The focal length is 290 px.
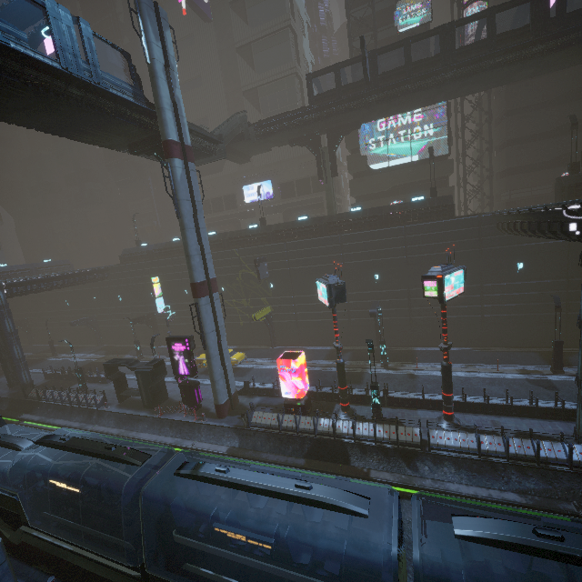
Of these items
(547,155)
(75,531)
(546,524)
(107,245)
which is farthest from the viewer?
(107,245)

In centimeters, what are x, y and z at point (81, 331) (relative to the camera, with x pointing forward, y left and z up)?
(4747, 3419, -660)

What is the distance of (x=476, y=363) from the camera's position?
2419cm

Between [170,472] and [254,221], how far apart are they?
1665 inches

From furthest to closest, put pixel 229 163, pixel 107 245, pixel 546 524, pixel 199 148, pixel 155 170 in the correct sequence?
1. pixel 107 245
2. pixel 155 170
3. pixel 229 163
4. pixel 199 148
5. pixel 546 524

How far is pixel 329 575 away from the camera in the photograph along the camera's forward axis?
7711 mm

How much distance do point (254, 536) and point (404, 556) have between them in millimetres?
4508

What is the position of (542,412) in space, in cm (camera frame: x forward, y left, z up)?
(1683, -1454, -702)

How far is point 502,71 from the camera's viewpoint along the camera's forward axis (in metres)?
23.8

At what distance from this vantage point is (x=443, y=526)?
12828 millimetres

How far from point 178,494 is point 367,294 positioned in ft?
76.4

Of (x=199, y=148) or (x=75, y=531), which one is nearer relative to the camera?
(x=75, y=531)

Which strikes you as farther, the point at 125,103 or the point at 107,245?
the point at 107,245

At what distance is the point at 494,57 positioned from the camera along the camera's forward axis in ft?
74.9

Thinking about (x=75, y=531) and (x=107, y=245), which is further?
(x=107, y=245)

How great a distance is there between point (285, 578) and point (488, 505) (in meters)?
10.4

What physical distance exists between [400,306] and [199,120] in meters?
44.7

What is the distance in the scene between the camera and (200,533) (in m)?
9.09

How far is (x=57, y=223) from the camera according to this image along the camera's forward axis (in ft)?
214

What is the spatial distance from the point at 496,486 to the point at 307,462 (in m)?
9.29

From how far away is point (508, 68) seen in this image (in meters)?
23.5

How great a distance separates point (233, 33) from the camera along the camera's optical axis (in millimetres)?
43562

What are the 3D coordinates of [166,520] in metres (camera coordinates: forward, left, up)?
(10.34, 4.41, -8.16)
